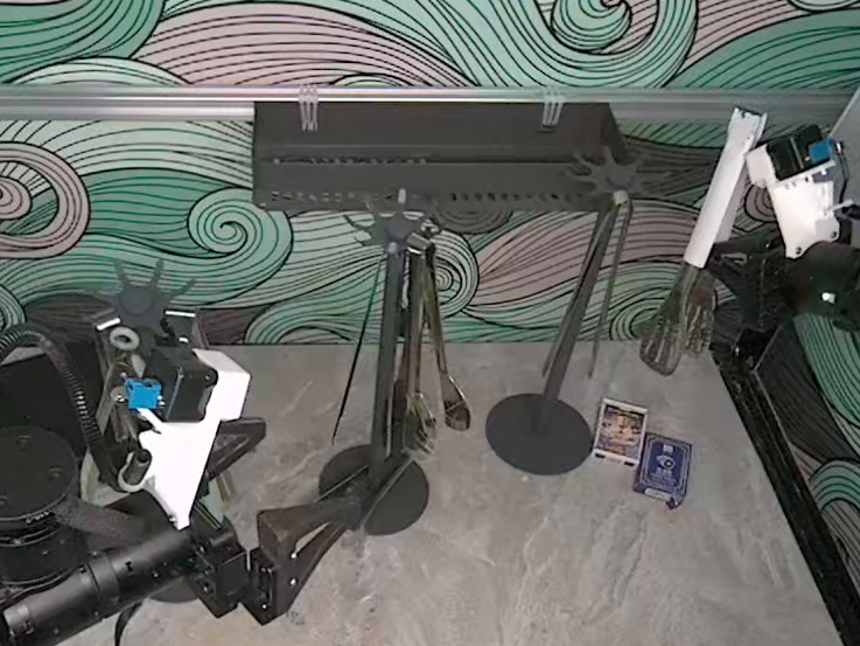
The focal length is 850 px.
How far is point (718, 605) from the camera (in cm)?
97.7
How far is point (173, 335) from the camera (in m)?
0.720
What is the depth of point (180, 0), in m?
0.905
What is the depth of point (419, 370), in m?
0.828
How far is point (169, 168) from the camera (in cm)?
106.5
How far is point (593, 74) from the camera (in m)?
0.964
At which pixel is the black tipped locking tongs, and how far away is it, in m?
(420, 263), 0.753 m
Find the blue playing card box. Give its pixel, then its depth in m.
(663, 469), 1.077 m
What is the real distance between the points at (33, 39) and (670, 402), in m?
0.931
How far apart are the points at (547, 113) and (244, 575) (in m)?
0.717
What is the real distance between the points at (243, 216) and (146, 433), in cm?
74.2
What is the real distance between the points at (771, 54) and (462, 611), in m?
0.714
